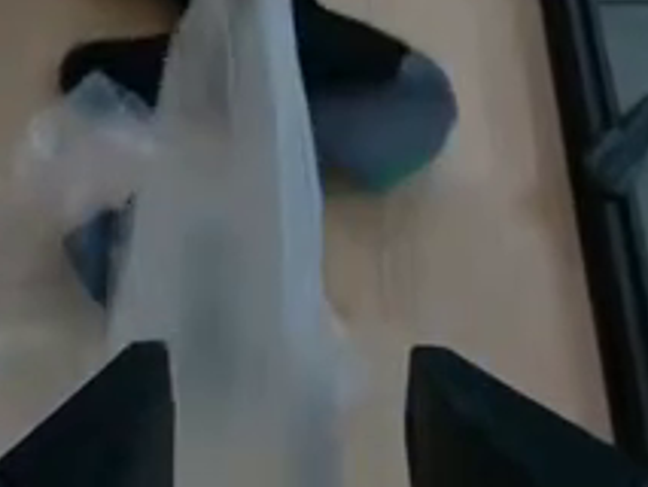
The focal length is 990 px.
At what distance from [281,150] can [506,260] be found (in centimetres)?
33.6

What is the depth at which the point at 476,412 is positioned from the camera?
0.291 feet

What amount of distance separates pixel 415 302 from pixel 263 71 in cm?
30.0

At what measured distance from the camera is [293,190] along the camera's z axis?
0.12 metres

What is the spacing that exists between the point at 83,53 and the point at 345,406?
173mm

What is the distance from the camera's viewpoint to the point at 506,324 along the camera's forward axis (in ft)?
1.42

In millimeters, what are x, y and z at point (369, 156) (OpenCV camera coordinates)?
(17, -35, 407)

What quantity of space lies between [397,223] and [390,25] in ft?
0.35

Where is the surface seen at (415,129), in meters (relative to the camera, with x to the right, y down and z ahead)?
(0.035, -0.046, 0.403)

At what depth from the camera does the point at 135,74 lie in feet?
1.26

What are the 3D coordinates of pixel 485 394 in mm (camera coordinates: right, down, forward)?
(14, 14, 94)

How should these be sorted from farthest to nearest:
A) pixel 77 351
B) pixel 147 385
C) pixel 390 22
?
pixel 390 22
pixel 77 351
pixel 147 385

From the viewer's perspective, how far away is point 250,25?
12.8 centimetres

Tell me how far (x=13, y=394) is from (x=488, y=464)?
0.28 meters

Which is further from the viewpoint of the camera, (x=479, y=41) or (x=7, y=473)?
(x=479, y=41)

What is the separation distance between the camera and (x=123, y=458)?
76mm

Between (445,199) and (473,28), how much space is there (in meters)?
0.10

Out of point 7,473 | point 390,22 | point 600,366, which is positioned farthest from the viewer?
point 390,22

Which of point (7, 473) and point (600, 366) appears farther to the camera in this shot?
point (600, 366)

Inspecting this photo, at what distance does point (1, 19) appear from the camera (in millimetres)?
391

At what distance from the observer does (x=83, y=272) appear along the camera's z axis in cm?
35.5

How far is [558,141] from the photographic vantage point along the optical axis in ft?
1.61

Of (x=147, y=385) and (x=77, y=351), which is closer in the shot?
(x=147, y=385)
